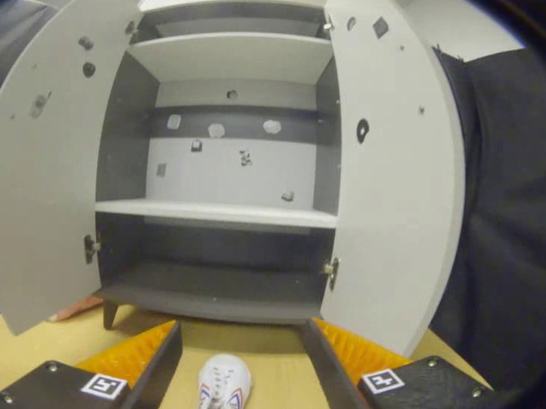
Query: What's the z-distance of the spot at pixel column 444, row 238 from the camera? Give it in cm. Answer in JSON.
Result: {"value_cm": 16.1}
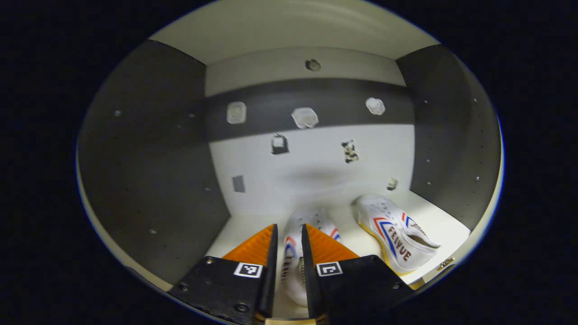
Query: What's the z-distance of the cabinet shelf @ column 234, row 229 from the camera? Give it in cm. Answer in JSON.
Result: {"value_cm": 26.5}
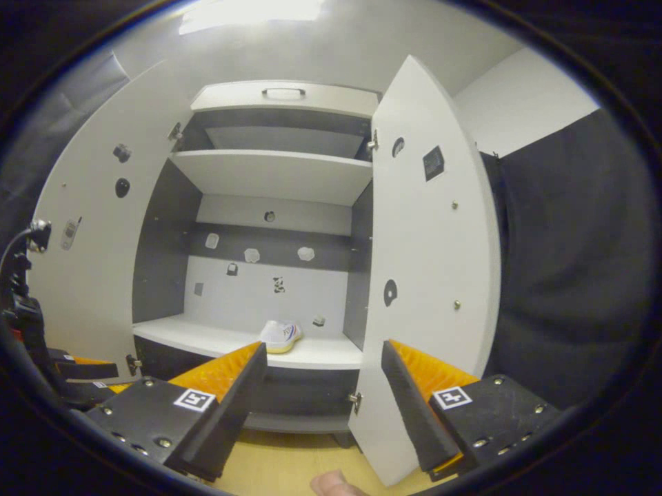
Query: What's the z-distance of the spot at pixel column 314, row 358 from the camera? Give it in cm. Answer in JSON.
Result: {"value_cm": 37.2}
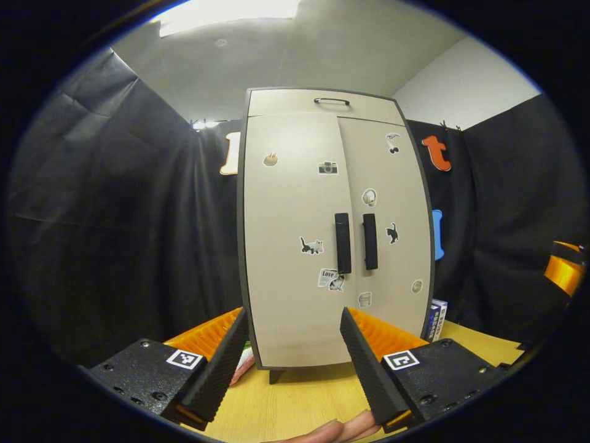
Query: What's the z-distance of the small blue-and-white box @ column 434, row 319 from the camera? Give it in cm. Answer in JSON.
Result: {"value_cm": 41.2}
